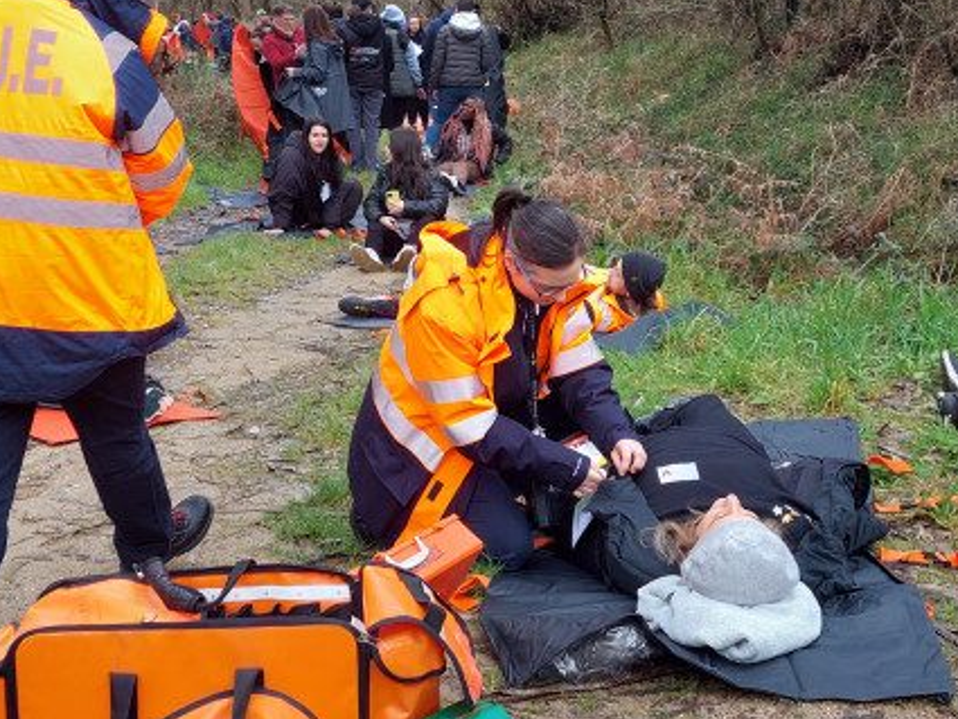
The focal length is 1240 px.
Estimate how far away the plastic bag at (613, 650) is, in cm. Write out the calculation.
Endpoints: (559, 681), (651, 638)
True span ≈ 25.5 cm
Apparent span = √((651 - 559)² + (681 - 638)²) = 102 px
Distance from the camera = focal length · true span / apparent span = 1240 · 25.5 / 102 = 310.0 cm
